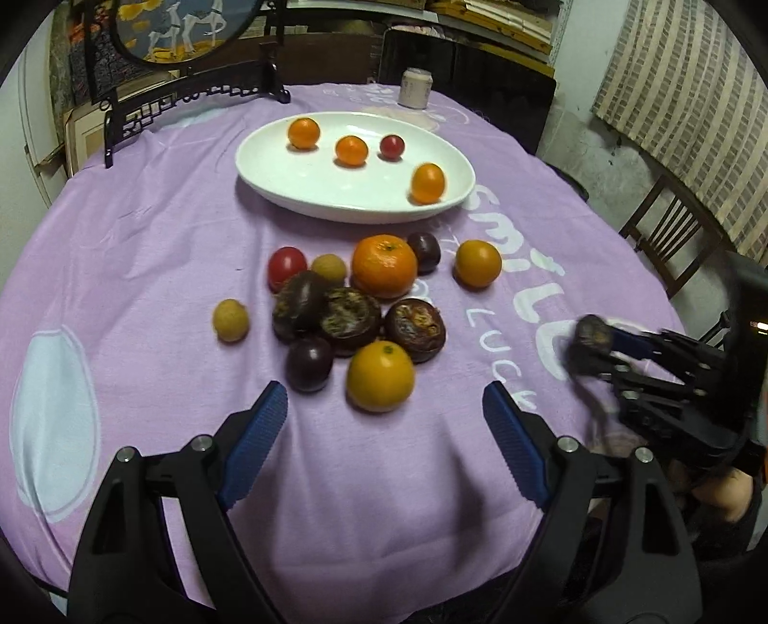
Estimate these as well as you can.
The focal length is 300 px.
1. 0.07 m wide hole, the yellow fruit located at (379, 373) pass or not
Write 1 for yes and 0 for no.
1
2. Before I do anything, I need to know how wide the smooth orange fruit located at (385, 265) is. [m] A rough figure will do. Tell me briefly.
0.04 m
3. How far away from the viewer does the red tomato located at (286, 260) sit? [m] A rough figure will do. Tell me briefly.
Somewhere near 0.18 m.
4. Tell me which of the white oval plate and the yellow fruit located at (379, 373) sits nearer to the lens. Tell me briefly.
The nearer one is the yellow fruit.
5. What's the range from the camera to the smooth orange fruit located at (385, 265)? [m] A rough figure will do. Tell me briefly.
I'd estimate 0.19 m.
